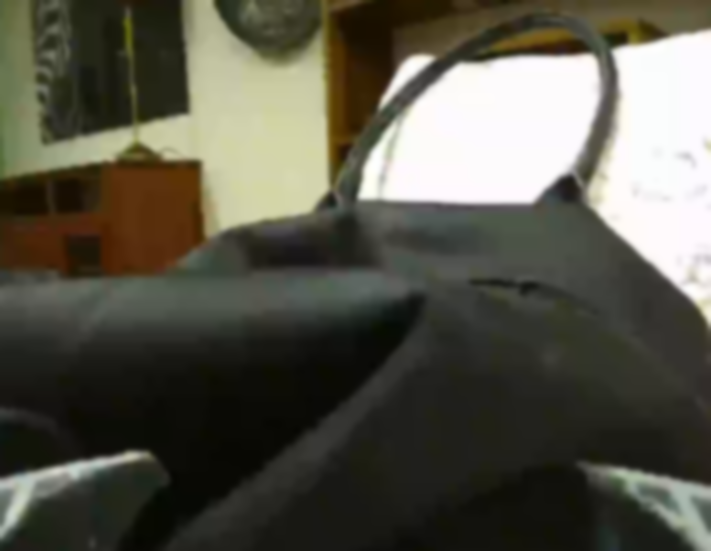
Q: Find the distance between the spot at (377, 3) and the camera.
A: ~1759 millimetres
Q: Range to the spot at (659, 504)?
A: ~83 millimetres
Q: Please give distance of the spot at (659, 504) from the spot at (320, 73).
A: ~2312 millimetres
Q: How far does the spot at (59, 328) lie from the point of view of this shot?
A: ~146 millimetres
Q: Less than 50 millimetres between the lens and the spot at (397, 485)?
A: no
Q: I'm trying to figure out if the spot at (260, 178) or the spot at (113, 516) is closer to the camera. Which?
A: the spot at (113, 516)
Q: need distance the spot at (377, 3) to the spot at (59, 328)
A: ~1784 millimetres
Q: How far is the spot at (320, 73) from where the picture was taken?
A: ~2268 millimetres
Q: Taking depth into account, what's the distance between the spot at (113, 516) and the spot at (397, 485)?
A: ~48 millimetres
